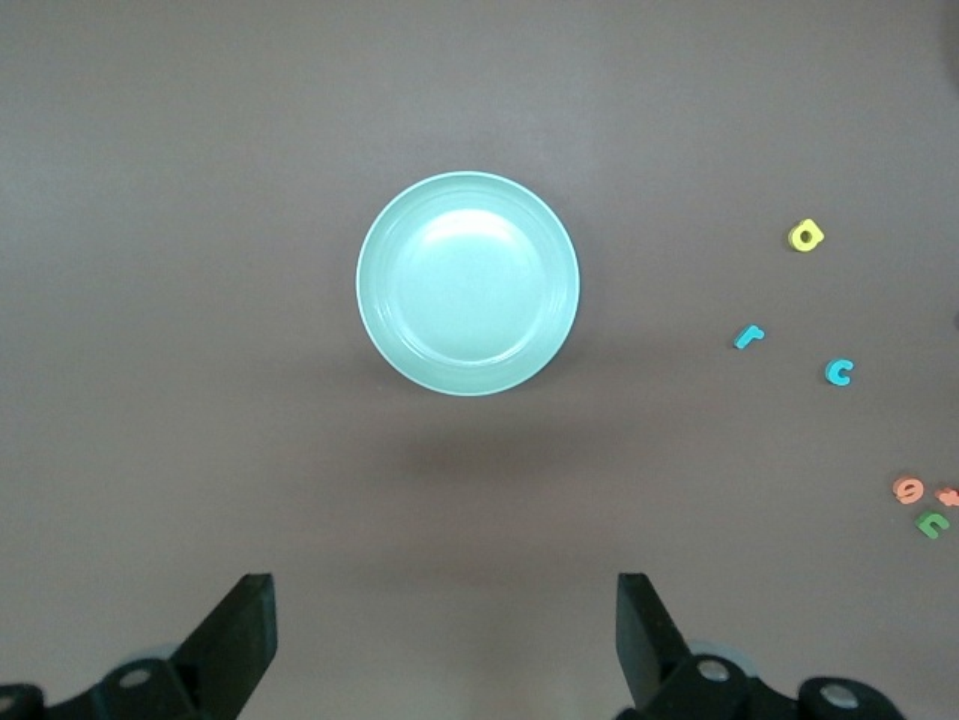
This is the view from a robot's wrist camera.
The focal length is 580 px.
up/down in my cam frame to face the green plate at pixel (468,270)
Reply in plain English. In the camera picture, the vertical way to aim at the green plate at pixel (468,270) is up.
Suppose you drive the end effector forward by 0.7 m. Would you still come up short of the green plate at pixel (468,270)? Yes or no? no
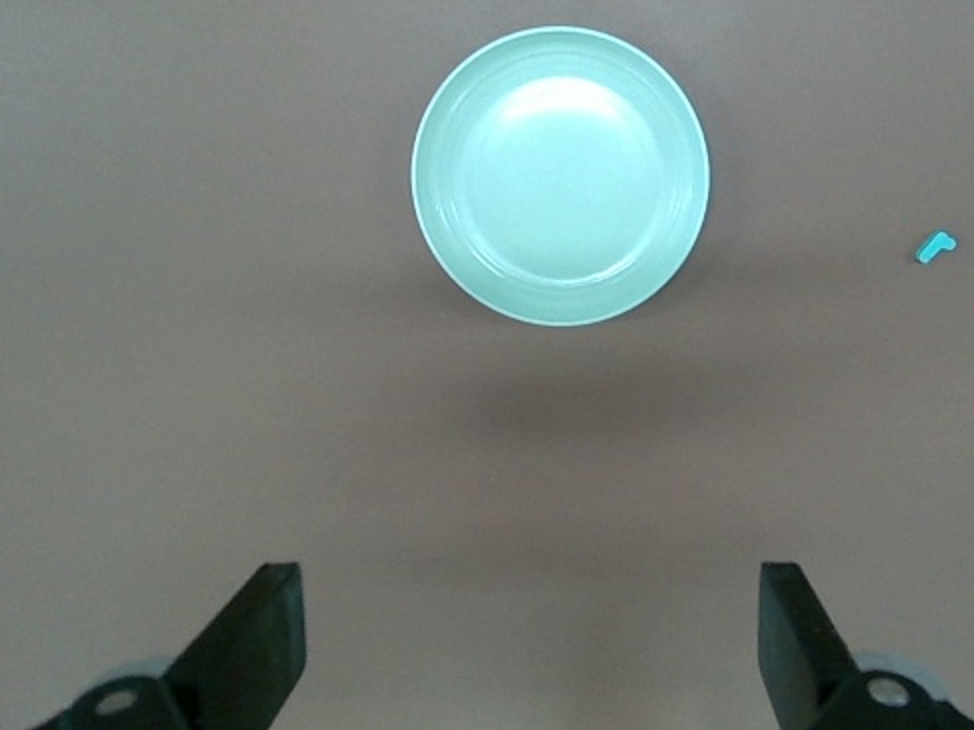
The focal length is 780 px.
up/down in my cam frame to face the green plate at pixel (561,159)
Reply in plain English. In the camera picture, the vertical way to aim at the green plate at pixel (561,159) is up.
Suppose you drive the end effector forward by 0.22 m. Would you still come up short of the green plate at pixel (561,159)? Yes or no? yes
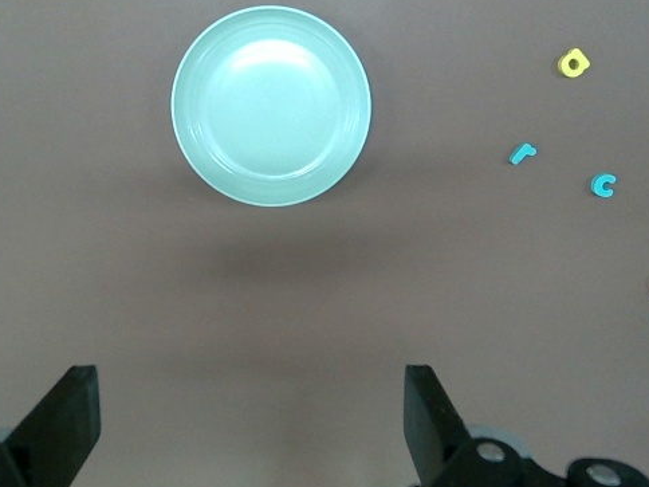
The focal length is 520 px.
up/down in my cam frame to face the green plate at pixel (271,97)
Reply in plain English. In the camera picture, the vertical way to aim at the green plate at pixel (271,97) is up.
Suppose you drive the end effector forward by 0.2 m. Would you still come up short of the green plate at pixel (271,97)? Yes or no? yes
